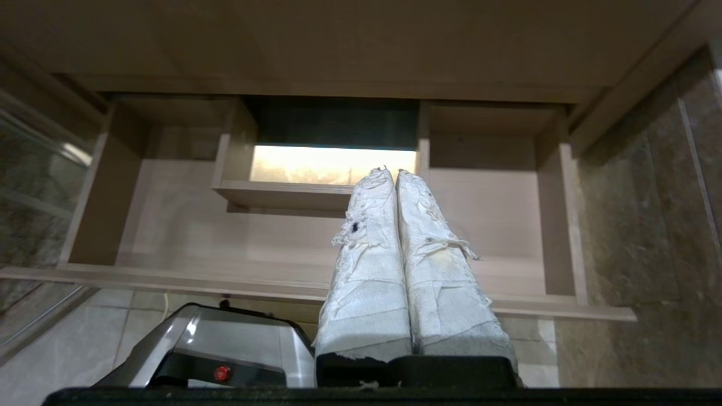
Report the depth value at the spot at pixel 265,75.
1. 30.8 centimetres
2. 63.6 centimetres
2
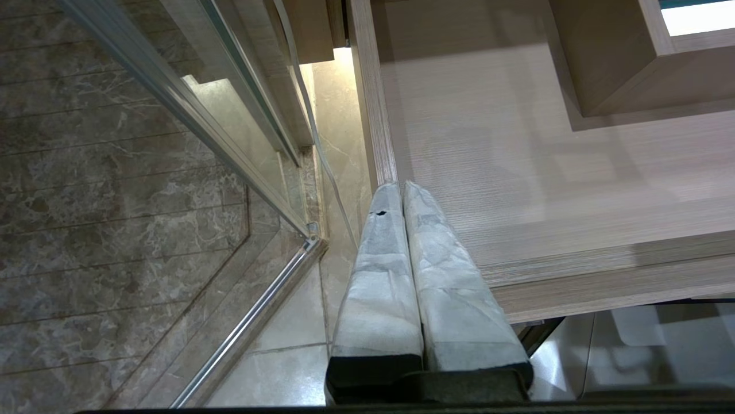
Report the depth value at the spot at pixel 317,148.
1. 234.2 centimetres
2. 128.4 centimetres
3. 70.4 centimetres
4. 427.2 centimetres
3
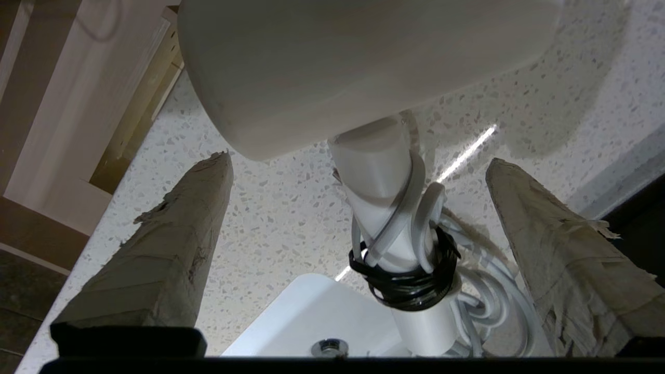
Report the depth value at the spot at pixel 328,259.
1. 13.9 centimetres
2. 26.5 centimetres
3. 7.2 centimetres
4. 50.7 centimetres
2
